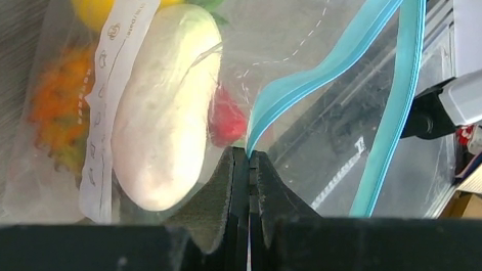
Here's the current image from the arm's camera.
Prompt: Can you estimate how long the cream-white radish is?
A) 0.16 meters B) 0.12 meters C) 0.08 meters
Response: B) 0.12 meters

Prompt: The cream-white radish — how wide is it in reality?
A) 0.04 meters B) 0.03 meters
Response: A) 0.04 meters

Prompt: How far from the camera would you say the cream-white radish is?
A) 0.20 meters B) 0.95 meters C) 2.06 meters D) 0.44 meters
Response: A) 0.20 meters

